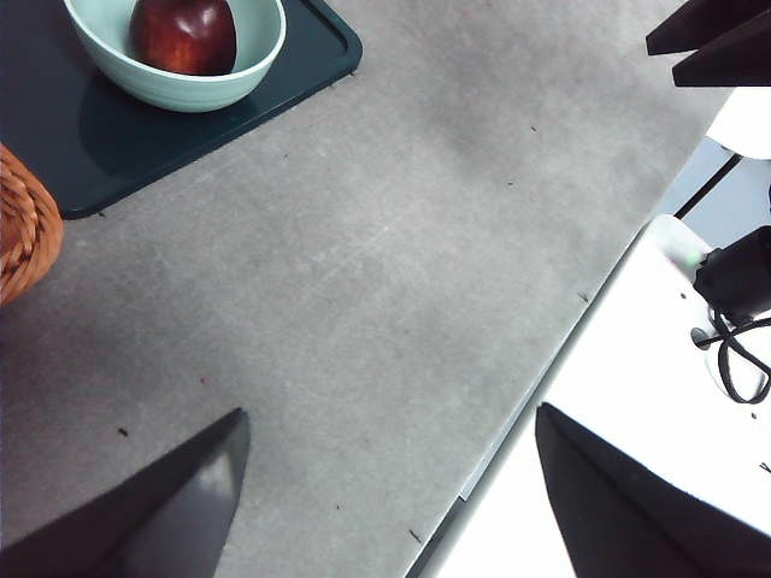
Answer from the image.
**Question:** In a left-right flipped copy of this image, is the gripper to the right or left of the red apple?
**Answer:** left

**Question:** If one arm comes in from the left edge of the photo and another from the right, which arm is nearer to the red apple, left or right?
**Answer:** left

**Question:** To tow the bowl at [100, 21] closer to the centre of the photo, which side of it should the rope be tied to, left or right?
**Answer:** right

